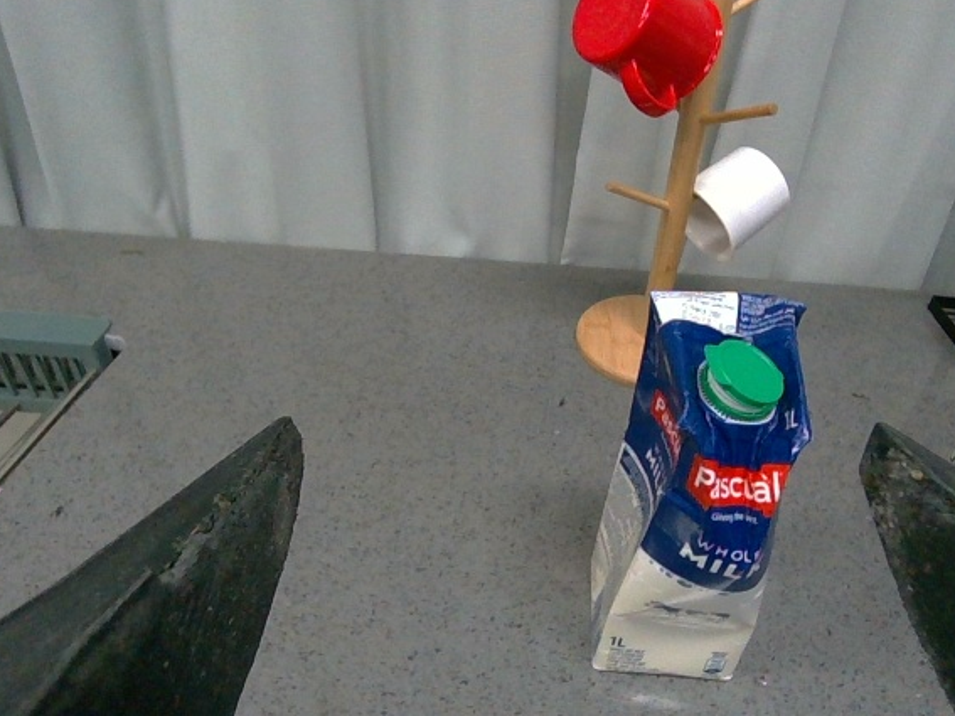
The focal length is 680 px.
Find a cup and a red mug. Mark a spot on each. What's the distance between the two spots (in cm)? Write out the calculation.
Cup: pixel (741, 192), depth ~ 51.3 cm
Red mug: pixel (644, 29), depth ~ 39.1 cm
Offset across the image ~ 12.2 cm
Depth offset = 51.3 - 39.1 = 12.2 cm
Total distance = sqrt(offset across the image**2 + depth offset**2) = sqrt(12.2**2 + 12.2**2) = 17.3 cm
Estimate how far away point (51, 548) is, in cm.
39.5
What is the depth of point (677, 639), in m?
0.329
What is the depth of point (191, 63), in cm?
61.6
